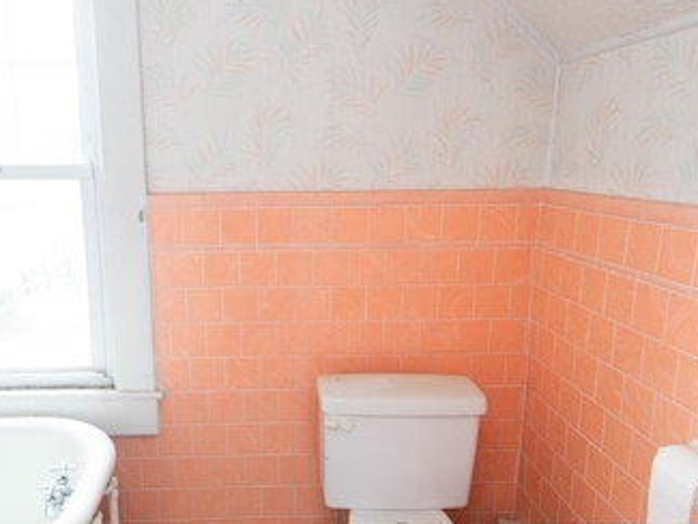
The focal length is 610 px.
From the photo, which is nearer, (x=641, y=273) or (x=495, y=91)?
(x=641, y=273)

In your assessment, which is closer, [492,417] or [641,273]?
[641,273]

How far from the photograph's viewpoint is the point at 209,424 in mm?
1942

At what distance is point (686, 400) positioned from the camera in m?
1.42

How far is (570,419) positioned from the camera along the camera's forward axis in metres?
1.85

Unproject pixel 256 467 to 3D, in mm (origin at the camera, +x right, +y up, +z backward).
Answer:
(-316, -691, -1997)

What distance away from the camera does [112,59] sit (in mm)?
1698

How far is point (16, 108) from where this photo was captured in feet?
5.85

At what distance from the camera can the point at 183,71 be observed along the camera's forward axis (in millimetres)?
1762

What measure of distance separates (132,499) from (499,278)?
1.41m

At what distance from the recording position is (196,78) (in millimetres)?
1771

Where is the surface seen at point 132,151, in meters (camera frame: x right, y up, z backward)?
(-0.64, 0.33, -1.75)

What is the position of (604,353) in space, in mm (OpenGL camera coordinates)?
(652, -244, -1704)

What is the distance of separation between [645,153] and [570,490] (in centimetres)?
95

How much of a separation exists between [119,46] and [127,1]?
0.40ft

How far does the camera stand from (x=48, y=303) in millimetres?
1906

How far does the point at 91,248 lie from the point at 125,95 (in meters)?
0.50

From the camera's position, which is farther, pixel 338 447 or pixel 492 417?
pixel 492 417

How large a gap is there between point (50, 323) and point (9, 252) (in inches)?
10.5

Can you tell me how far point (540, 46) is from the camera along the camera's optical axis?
194 centimetres

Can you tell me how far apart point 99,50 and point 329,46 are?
2.17 feet
